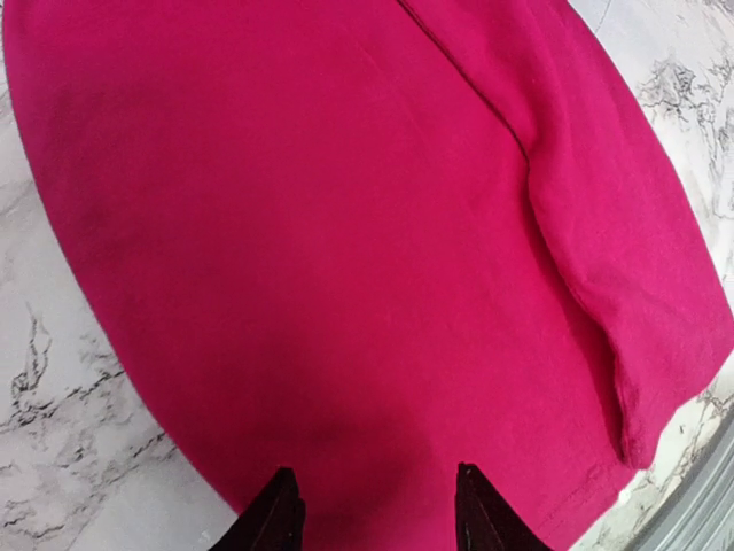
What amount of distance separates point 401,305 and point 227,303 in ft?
0.159

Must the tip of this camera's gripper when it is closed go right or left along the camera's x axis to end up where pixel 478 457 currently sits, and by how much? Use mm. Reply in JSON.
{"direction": "right", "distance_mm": 33}

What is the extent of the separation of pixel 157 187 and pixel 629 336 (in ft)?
0.526

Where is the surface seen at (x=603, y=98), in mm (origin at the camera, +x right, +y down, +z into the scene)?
(104, -83, 140)

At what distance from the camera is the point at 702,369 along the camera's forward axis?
139mm

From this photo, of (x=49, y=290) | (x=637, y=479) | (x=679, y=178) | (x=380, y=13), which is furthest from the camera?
(x=679, y=178)

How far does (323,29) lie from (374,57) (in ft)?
0.066

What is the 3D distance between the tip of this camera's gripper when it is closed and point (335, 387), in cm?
2.9

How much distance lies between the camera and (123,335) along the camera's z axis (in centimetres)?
9.3

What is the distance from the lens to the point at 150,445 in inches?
3.71

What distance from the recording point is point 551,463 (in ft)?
0.402

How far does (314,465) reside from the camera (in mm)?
103

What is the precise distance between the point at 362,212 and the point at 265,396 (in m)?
0.058

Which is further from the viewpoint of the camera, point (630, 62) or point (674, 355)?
point (630, 62)

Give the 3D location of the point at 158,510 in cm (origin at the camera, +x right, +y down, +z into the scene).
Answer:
(-6.7, 7.0, 9.3)

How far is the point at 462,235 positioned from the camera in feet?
0.377

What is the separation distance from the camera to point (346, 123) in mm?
108

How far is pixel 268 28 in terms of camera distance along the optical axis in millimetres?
104

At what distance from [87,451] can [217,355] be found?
0.185 feet

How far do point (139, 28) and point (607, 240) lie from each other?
0.183 metres

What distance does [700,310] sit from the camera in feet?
0.483

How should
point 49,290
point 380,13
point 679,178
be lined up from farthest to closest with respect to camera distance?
point 679,178 > point 380,13 > point 49,290

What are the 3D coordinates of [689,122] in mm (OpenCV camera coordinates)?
(200, -102, 175)

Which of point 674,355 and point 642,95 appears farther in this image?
point 642,95

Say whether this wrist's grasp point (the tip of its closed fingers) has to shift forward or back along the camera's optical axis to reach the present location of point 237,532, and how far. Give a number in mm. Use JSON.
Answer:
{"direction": "back", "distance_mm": 31}

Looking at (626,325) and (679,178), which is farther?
(679,178)

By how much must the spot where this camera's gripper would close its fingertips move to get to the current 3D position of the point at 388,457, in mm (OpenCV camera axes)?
(3, -1, 15)
